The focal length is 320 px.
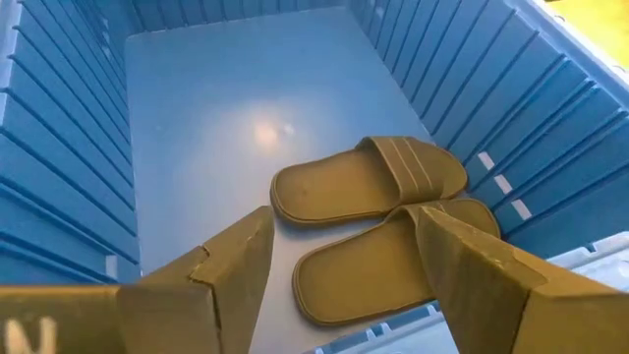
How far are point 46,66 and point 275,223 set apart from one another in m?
0.247

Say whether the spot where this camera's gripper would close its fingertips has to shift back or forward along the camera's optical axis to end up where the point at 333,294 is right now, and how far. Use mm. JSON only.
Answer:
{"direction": "forward", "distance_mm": 199}

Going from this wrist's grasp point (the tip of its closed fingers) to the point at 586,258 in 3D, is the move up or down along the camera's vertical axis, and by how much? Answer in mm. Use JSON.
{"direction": "down", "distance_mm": 25}

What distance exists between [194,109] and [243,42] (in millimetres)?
158

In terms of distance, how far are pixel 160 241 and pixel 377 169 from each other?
10.07 inches

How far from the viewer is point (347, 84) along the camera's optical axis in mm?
490

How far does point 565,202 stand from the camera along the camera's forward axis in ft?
0.900

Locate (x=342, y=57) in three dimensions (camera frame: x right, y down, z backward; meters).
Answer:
(0.043, -0.194, -0.521)

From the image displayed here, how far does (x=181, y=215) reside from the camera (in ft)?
1.203

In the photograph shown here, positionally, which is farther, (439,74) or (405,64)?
(405,64)

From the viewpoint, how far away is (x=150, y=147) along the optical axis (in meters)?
0.411

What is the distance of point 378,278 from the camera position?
12.42 inches

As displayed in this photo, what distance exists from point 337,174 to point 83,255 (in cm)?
24.7

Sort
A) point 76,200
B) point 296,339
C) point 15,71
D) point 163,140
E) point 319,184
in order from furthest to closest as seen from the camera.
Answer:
point 163,140
point 319,184
point 296,339
point 76,200
point 15,71

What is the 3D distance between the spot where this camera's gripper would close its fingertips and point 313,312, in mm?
221

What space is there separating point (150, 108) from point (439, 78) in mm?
391

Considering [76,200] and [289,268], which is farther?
[289,268]

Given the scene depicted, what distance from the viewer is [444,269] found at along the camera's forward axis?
8.6 cm

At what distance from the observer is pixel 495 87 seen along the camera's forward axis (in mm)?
316

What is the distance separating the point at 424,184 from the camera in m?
0.340

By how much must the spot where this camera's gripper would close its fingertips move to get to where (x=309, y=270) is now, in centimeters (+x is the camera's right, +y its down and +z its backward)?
(-1.8, 7.7, -20.9)

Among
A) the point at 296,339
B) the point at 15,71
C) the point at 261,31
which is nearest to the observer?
the point at 15,71

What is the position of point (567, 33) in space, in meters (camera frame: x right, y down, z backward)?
(0.199, -0.112, -0.249)

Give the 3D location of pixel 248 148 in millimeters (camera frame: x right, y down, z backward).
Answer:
(-90, -35, -420)

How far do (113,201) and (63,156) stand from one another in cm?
8.2

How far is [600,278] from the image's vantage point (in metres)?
0.157
